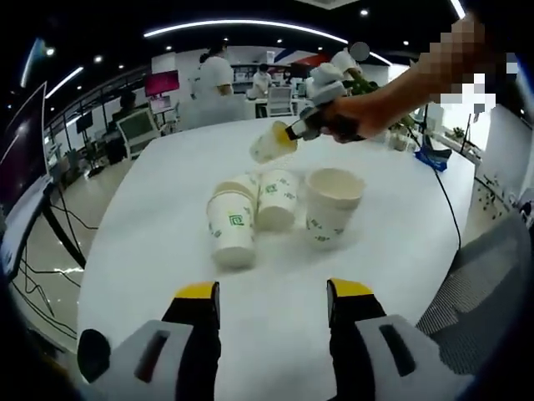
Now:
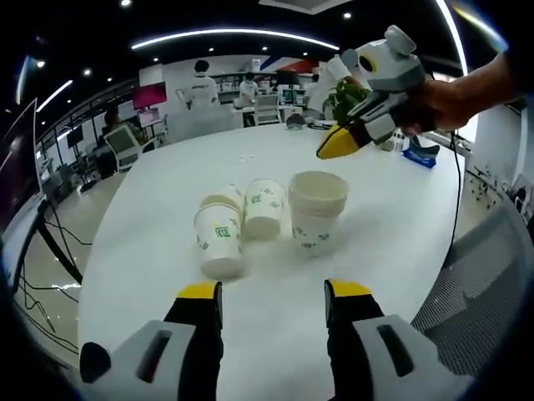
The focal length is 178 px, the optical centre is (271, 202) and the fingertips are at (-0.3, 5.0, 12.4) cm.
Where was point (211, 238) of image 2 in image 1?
[225, 225]
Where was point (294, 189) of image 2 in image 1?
[309, 182]
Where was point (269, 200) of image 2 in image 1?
[285, 191]
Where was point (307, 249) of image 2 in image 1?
[320, 242]
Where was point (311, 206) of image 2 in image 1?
[326, 200]
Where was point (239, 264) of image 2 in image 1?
[251, 253]
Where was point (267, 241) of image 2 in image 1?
[280, 231]
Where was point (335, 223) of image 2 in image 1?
[349, 218]
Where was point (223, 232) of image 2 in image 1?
[237, 220]
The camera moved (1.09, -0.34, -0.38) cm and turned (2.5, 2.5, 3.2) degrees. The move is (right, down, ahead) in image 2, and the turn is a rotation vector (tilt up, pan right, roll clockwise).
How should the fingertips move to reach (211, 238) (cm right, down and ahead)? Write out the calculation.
In image 1: (225, 225)
Lens distortion: small
Without the rotation = (225, 225) rotated by (-2.5, -2.5, -3.2) degrees = (218, 236)
Shift in x = 218 - 211 = 7 px, too small to triangulate
Depth by eye ≈ 20.6 cm
Right of the camera ≈ -7.3 cm
Down from the camera ≈ 4.4 cm
Offset = (right, down, depth) - fingertips = (-7.3, 4.4, 20.6) - (-0.3, 5.0, 12.4) = (-7.0, -0.6, 8.2) cm
Between the fingers? no
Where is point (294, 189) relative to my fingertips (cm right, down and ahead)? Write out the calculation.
In image 1: (309, 182)
Lens distortion: small
Without the rotation = (309, 182) rotated by (-2.5, -2.5, -3.2) degrees = (300, 188)
Shift in x = 300 - 294 = 6 px, too small to triangulate
Depth by eye ≈ 20.7 cm
Right of the camera = (x - centre x) * depth / focal length = (294 - 271) * 20.7 / 178 = 2.7 cm
Down from the camera = (y - centre y) * depth / focal length = (189 - 202) * 20.7 / 178 = -1.5 cm
Offset = (right, down, depth) - fingertips = (2.7, -1.5, 20.7) - (-0.3, 5.0, 12.4) = (3.0, -6.5, 8.3) cm
Between the fingers? no
